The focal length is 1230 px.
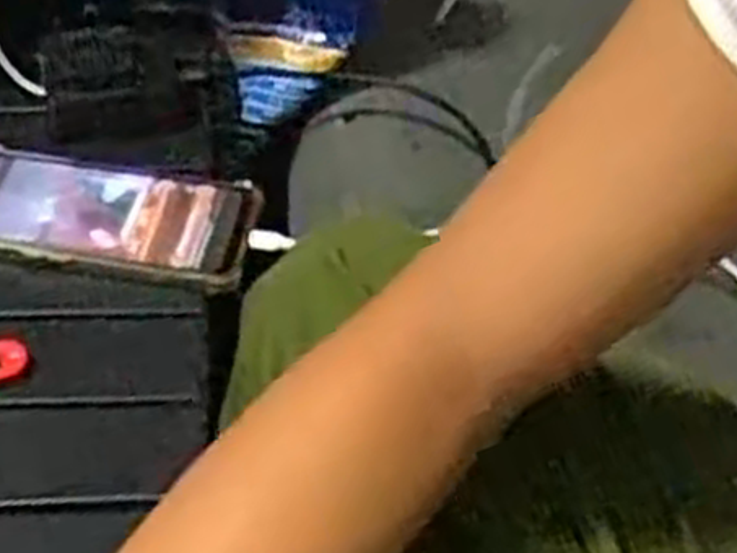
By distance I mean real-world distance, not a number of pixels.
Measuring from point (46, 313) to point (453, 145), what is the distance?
0.30 m

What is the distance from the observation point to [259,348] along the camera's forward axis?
1.763 ft

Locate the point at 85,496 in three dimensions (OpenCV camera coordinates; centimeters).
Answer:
(-12.5, 9.7, 54.5)

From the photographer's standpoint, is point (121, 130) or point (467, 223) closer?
point (467, 223)

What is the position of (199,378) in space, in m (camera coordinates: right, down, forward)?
(-0.082, 0.049, 0.598)

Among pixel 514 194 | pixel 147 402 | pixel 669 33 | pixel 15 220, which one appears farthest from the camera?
pixel 15 220

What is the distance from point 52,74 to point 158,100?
2.64 inches

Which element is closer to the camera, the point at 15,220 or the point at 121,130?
the point at 15,220

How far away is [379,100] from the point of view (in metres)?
0.82

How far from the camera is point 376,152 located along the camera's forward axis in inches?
32.14

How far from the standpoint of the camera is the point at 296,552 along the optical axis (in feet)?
1.18

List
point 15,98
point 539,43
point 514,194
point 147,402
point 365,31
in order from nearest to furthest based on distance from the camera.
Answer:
point 514,194 < point 147,402 < point 15,98 < point 365,31 < point 539,43

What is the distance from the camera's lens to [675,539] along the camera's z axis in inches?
19.13

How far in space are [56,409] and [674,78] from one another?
0.36 metres

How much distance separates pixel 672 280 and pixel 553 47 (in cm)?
58.6

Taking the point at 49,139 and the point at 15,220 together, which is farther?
the point at 49,139

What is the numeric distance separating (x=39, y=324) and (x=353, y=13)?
1.083 feet

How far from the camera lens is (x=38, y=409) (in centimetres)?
58.1

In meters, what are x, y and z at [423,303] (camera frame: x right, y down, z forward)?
(0.017, 0.008, 0.382)

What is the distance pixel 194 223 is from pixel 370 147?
0.615 ft

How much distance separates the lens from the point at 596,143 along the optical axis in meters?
0.34

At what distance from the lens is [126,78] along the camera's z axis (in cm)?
75.8

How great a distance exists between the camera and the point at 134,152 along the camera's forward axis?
30.31 inches
